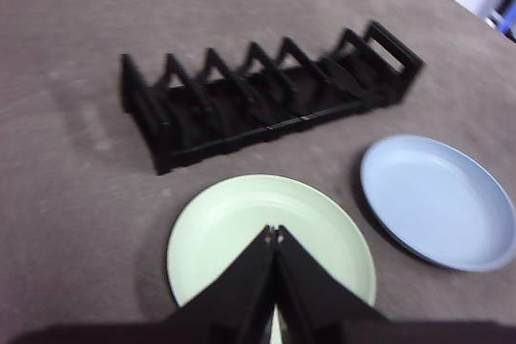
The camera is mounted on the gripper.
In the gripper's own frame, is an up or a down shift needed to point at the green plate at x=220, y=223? down
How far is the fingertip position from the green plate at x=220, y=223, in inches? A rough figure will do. 13
